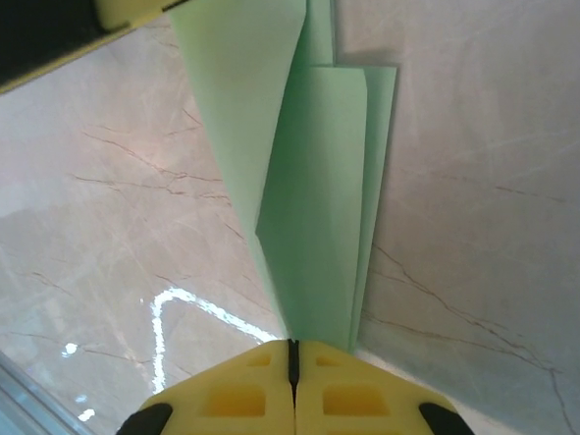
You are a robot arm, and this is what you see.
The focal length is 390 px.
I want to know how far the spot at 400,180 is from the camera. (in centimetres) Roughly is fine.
Somewhere near 8 cm.
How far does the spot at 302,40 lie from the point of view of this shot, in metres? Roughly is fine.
About 0.08 m from the camera.
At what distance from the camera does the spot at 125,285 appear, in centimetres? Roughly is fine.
15 cm from the camera.
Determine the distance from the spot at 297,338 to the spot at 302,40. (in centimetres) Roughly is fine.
~8 cm
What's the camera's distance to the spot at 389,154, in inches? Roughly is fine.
It's about 3 in away.
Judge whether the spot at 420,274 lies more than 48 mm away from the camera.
Yes
